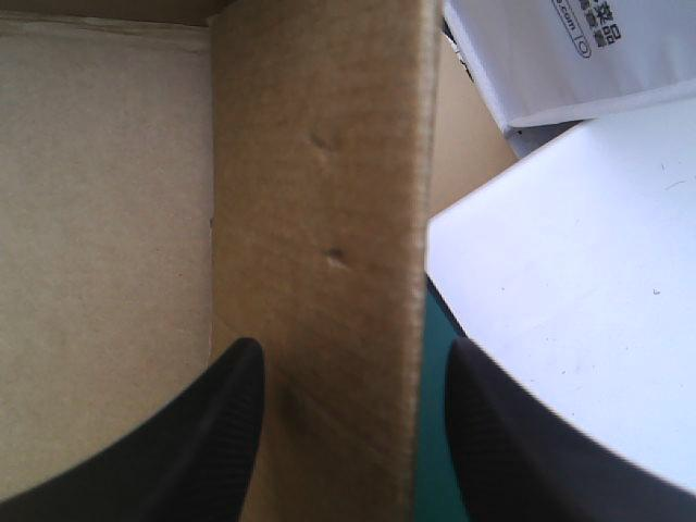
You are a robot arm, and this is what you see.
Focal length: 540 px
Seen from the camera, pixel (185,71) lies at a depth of 17.7cm.
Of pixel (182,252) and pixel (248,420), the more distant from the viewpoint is pixel (182,252).
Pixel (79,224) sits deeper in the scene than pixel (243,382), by 7.7cm.
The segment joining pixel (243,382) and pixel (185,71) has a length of 11.6cm.
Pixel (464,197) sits 19.8cm from the camera.
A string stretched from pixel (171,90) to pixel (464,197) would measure 10.8cm.
